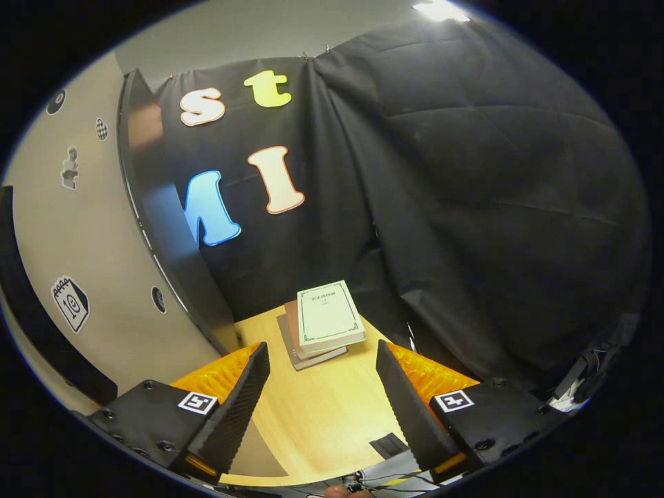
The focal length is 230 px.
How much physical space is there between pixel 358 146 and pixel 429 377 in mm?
865

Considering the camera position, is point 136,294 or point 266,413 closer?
point 136,294

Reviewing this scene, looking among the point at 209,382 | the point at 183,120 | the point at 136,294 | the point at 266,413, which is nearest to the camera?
the point at 209,382

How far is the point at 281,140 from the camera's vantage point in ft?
2.653

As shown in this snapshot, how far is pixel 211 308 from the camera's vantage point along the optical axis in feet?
1.509

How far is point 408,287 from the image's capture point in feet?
2.836

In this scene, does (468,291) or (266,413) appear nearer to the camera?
(266,413)

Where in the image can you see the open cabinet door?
(84, 243)

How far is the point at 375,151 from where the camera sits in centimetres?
76.9

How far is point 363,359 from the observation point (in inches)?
21.59

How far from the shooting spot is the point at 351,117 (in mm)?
760

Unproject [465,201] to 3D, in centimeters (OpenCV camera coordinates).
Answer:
(46.1, -18.7, 65.5)

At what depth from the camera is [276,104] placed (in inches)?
30.37

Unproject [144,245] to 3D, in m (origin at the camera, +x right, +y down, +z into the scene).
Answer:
(-0.296, -0.008, 0.261)

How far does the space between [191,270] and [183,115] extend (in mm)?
748

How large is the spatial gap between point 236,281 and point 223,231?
0.230m

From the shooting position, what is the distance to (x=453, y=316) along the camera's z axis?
0.774 metres

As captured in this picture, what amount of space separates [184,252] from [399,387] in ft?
1.646
